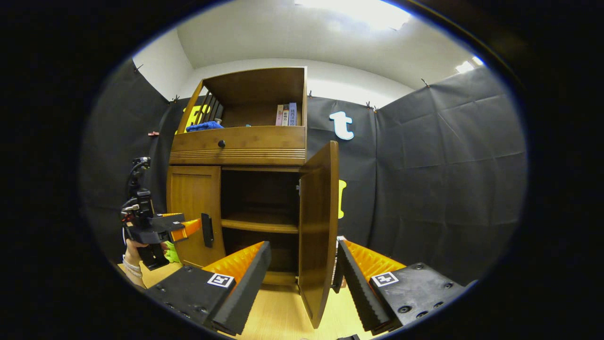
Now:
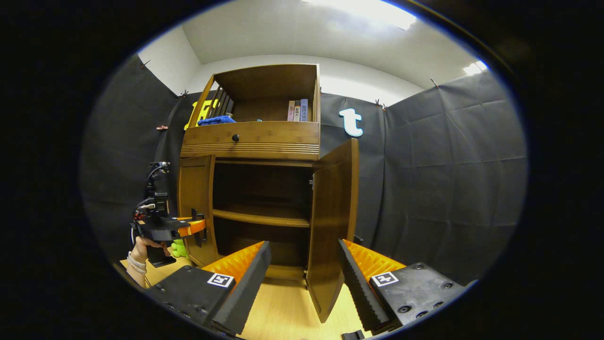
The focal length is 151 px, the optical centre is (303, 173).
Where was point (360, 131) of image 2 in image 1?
[351, 134]
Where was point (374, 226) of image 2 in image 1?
[368, 230]
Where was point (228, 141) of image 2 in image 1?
[215, 147]
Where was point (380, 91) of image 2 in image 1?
[371, 94]
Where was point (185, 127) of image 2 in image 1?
[175, 133]
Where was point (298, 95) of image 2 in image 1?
[287, 99]
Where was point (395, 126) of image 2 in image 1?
[386, 128]
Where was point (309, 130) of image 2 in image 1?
[296, 134]
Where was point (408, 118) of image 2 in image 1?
[400, 119]
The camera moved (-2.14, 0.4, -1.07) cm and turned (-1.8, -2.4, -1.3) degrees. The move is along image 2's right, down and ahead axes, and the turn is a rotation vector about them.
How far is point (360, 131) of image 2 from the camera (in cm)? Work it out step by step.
Match in image 1: (351, 134)
Lens distortion: too large to triangulate
Depth by eye ~ 106.9 cm
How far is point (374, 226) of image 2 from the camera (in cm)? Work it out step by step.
Match in image 1: (368, 230)
Lens distortion: too large to triangulate
Depth by eye ~ 104.4 cm
